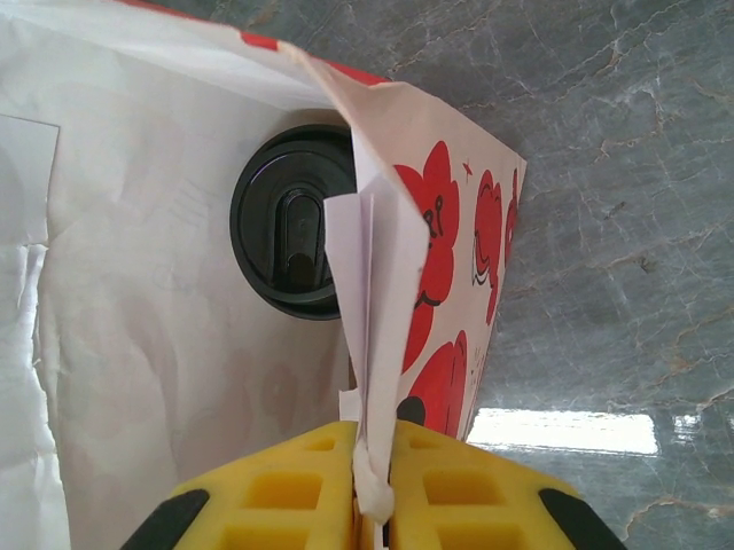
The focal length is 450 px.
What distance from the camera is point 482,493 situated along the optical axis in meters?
0.07

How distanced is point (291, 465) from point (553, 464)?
0.934 feet

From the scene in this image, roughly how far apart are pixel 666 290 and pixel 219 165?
259mm

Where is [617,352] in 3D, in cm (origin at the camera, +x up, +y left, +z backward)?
(-5.1, -15.4, -27.9)

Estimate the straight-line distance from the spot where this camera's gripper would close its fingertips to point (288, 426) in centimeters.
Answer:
15.9

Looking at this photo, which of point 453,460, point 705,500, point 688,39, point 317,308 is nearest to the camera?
point 453,460

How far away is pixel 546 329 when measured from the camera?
0.964ft

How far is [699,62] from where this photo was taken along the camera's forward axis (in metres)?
0.25

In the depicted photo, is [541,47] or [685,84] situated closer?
[685,84]

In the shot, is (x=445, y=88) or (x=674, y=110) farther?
(x=445, y=88)

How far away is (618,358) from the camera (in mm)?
280

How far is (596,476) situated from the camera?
292 mm

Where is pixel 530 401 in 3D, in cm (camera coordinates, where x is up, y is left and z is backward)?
(-8.8, -10.8, -30.3)

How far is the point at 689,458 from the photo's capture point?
0.27 meters

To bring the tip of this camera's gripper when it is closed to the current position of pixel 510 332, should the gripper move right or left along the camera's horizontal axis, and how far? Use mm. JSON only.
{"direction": "right", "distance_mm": 94}

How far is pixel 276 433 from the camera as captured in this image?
0.767 ft

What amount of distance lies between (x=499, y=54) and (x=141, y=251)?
0.24 m

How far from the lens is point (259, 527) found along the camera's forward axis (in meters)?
0.06

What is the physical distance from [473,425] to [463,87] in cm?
23.4

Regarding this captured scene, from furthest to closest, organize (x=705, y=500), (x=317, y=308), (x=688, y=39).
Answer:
1. (x=705, y=500)
2. (x=688, y=39)
3. (x=317, y=308)

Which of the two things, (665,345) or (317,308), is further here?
(665,345)

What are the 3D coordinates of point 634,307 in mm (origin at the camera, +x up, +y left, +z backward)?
(-22, -161, -273)

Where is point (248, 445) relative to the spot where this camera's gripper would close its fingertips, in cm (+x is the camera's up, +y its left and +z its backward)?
(-5.1, 6.1, -12.8)

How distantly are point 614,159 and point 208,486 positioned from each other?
0.928 feet

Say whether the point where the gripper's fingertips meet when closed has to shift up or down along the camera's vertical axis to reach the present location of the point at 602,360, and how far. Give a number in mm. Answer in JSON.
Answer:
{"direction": "down", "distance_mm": 22}

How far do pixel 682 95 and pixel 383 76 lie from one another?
184mm

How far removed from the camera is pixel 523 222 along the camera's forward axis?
292 millimetres
